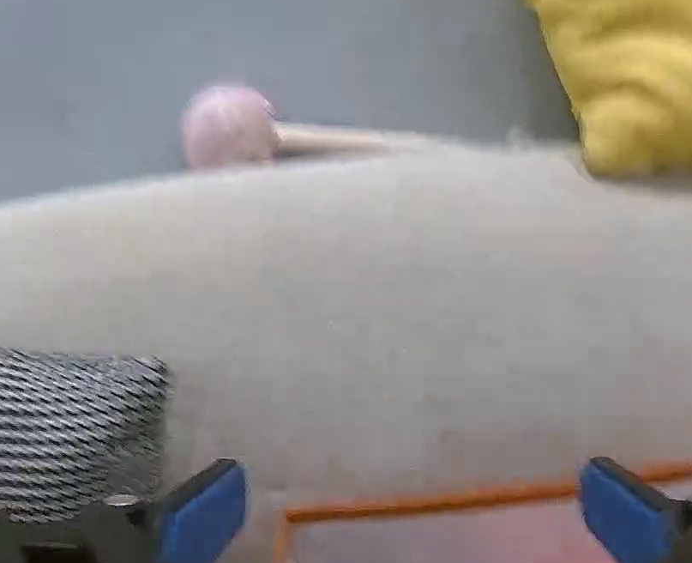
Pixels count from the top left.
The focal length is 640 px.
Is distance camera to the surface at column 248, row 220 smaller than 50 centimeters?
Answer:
yes
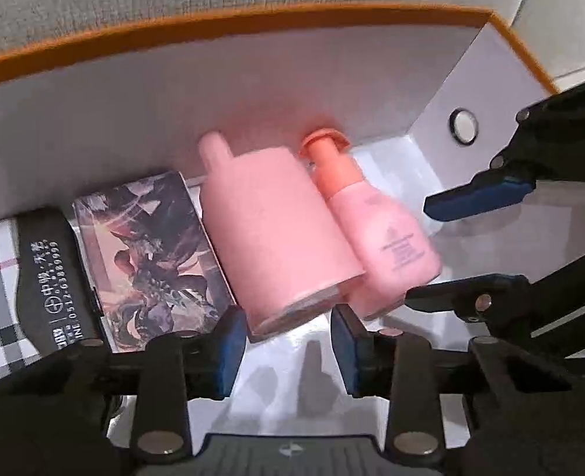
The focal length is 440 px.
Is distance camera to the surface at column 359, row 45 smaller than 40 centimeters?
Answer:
yes
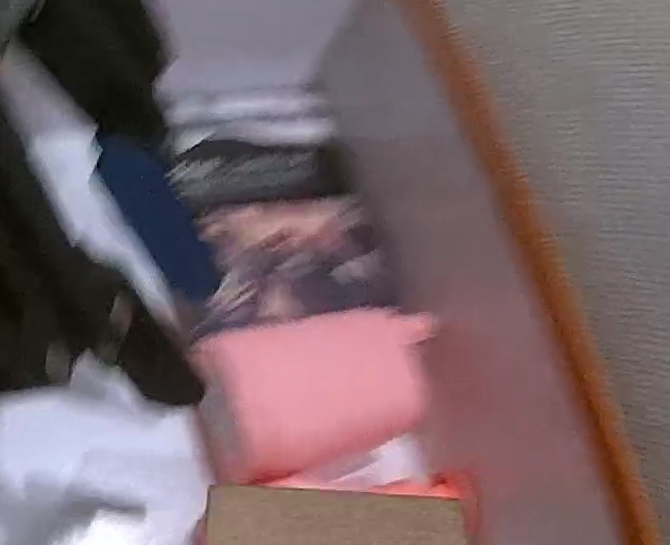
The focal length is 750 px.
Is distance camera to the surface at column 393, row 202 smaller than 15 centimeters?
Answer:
no
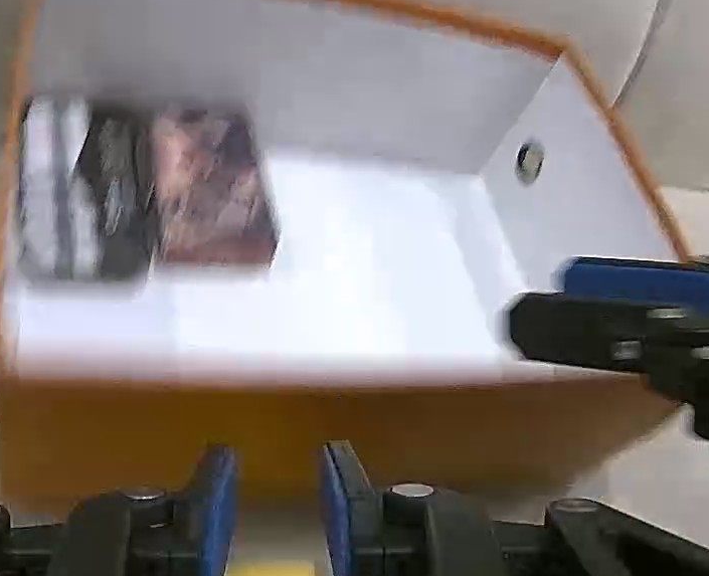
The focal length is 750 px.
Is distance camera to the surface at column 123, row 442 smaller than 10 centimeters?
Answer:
no
